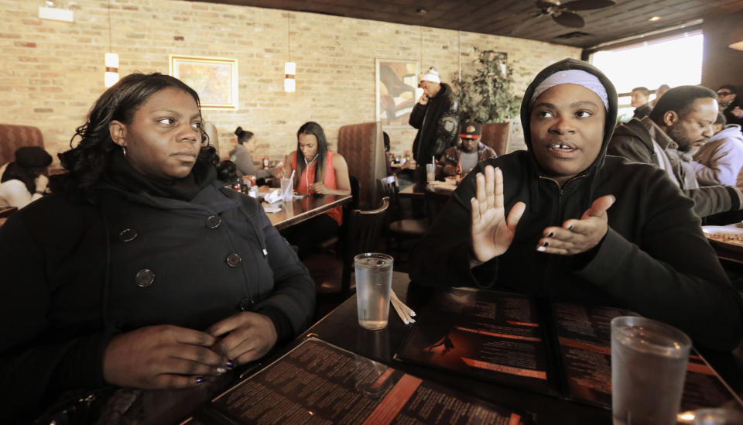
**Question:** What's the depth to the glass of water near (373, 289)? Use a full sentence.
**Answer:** From the look of it, the glass of water near (373, 289) is 81 centimetres from the camera.

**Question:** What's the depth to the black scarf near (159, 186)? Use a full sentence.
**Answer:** From the look of it, the black scarf near (159, 186) is 100 centimetres from the camera.

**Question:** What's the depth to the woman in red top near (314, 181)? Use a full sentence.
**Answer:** From the look of it, the woman in red top near (314, 181) is 293 centimetres from the camera.

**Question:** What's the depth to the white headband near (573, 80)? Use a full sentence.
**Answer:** From the look of it, the white headband near (573, 80) is 106 centimetres from the camera.

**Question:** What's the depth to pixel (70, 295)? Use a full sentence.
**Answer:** From the look of it, pixel (70, 295) is 87 centimetres from the camera.

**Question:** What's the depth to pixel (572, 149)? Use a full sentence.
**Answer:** From the look of it, pixel (572, 149) is 105 centimetres from the camera.

